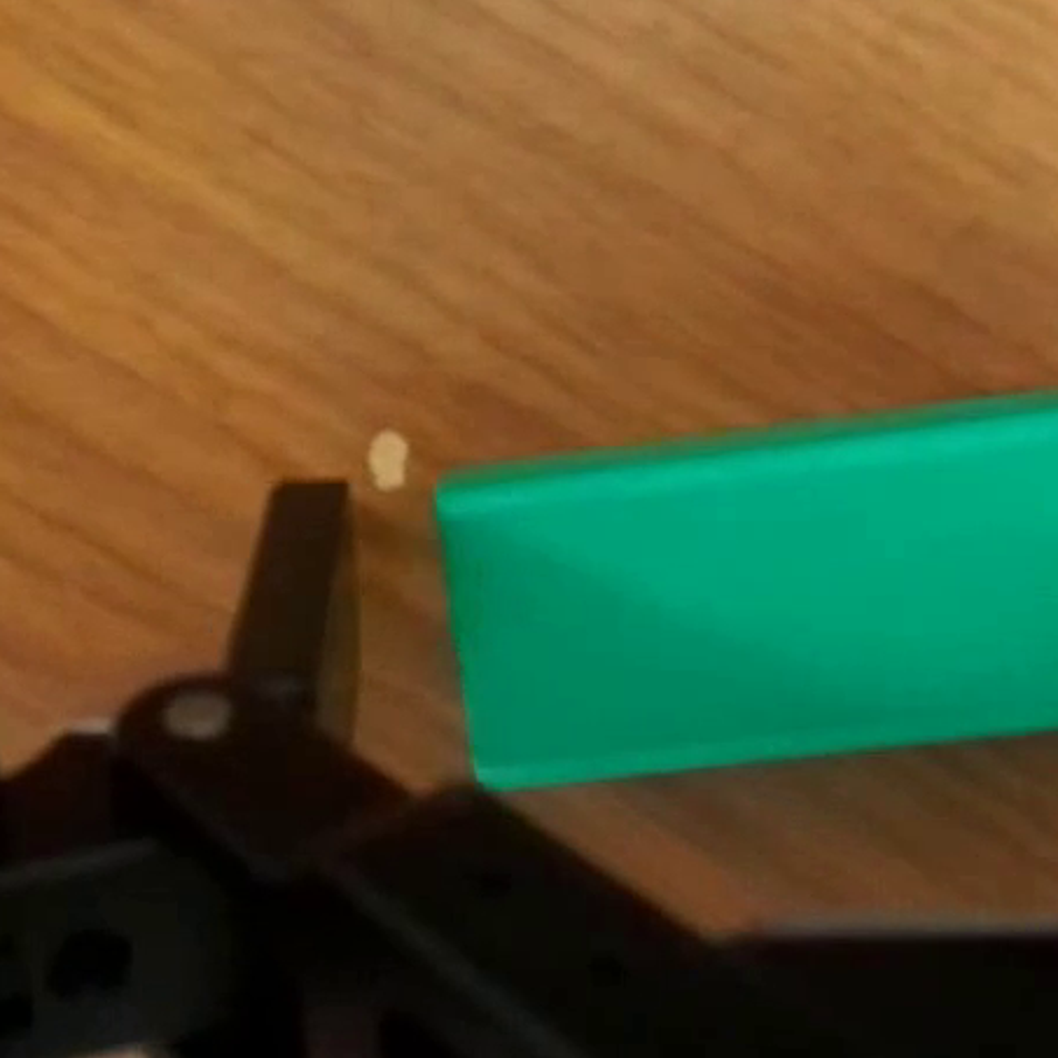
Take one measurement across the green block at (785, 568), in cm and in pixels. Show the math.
True size ≈ 2.9 cm
Edges: (769, 431), (807, 753)
Apparent size = √((807 − 769)² + (753 − 431)²) = 324 px
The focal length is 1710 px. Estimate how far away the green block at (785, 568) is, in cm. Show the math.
Distance from the camera = focal length × true size ÷ apparent size = 1710 × 2.9 ÷ 324 = 15.3 cm
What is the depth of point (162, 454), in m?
0.175
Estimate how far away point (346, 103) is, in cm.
17.0
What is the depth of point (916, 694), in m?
0.152
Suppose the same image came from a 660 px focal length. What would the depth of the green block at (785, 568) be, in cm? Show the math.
Distance from the camera = focal length × true size ÷ apparent size = 660 × 2.9 ÷ 324 = 5.9 cm
